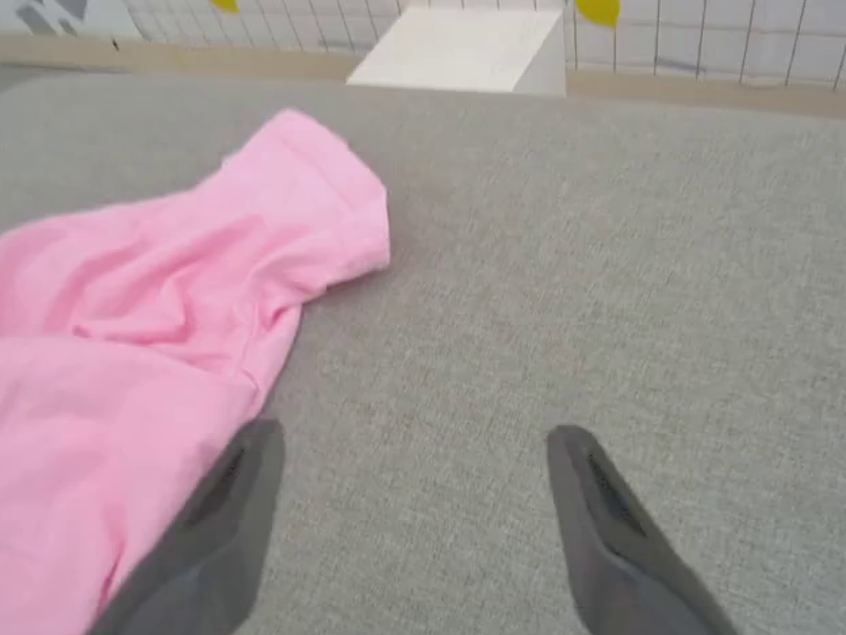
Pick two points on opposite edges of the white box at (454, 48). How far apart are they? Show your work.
Actual size ~ 23.2 cm
Opposite edges: (374, 47), (564, 51)
Size in pixels = sqrt((564 - 374)**2 + (51 - 47)**2) = 190 px
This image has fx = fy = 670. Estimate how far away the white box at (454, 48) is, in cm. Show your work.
Distance = focal length * actual size / size in pixels = 670 * 23.2 / 190 = 81.8 cm
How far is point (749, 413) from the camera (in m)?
0.216
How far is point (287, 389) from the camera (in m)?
0.266
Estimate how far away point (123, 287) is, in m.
0.289
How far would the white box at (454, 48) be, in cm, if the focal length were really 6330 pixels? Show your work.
Distance = focal length * actual size / size in pixels = 6330 * 23.2 / 190 = 772.9 cm
